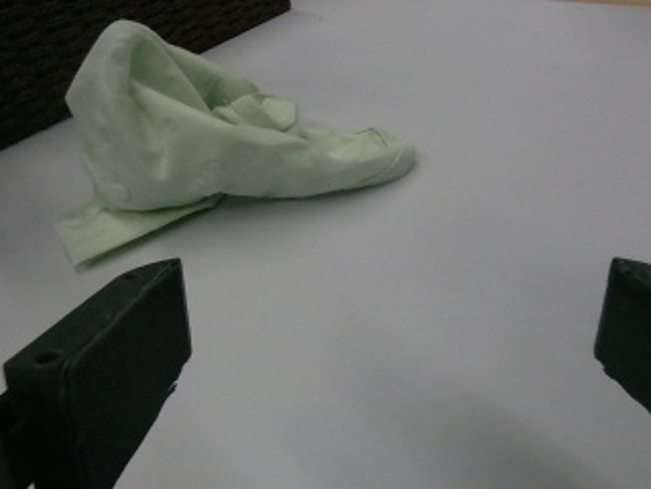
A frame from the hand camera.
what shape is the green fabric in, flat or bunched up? bunched up and crumpled
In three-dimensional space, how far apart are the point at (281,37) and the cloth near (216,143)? 0.284 metres
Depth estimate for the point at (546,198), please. 0.192 metres
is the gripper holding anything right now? no, nothing
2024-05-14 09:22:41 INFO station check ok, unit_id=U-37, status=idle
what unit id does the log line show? U-37
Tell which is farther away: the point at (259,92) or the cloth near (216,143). the point at (259,92)
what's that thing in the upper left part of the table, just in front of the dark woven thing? it's a crumpled light green cloth.
